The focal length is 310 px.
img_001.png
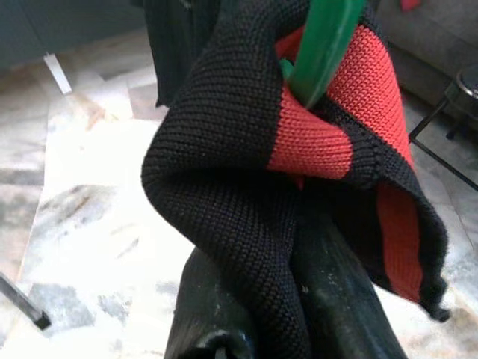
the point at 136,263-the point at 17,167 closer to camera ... The point at 136,263.
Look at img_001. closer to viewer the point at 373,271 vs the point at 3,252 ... The point at 373,271.
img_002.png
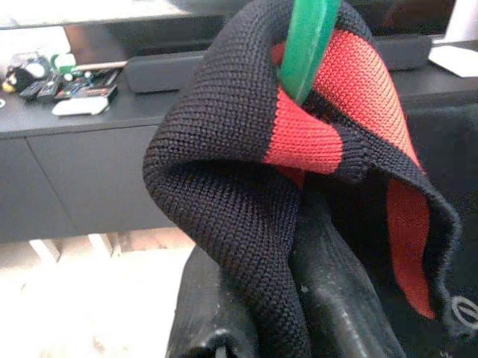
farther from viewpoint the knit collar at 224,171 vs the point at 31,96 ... The point at 31,96.
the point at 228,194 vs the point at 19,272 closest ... The point at 228,194.
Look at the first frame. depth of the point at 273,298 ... 5.3 cm.
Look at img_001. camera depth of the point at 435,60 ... 95.8 cm.
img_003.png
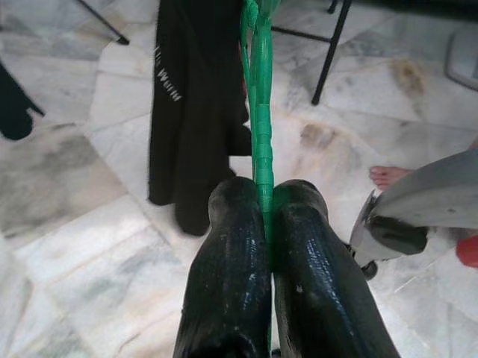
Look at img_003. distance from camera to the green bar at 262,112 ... 10.0 cm.
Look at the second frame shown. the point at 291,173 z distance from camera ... 6.8 cm.
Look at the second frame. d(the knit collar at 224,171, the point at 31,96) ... 87.6 cm.
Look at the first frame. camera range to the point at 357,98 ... 6.3 cm.
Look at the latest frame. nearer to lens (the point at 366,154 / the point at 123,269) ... The point at 123,269.
